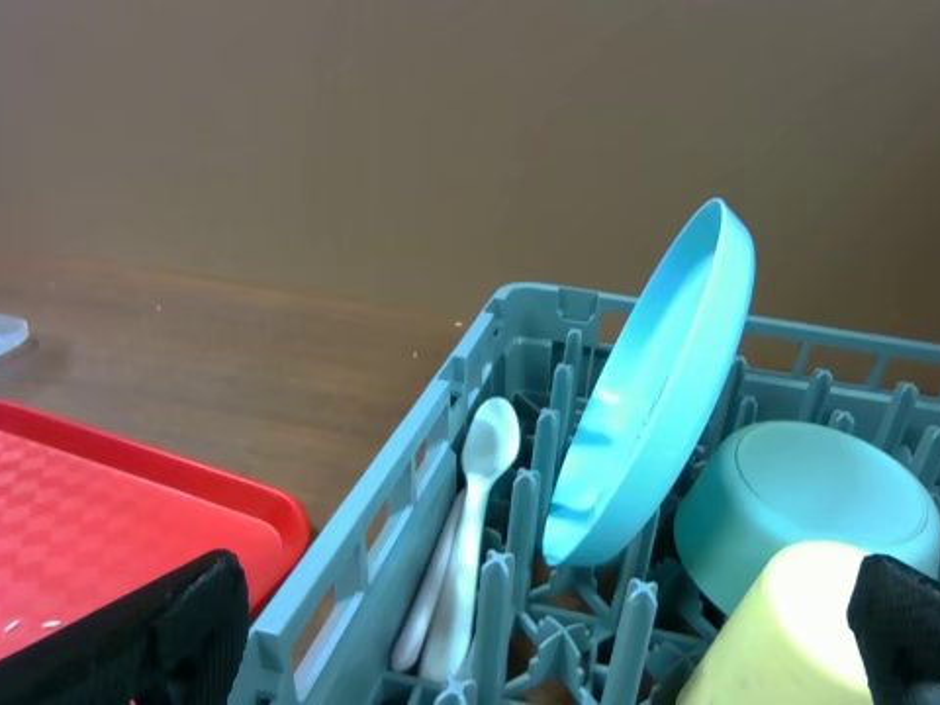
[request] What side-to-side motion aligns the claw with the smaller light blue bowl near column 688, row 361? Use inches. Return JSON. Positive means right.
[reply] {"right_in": 1.9}
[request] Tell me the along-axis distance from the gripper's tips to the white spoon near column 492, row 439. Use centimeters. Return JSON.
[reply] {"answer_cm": 23.5}
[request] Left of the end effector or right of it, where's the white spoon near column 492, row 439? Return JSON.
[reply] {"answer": "left"}
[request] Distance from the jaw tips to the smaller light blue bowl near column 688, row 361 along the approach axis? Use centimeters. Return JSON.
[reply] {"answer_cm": 13.0}
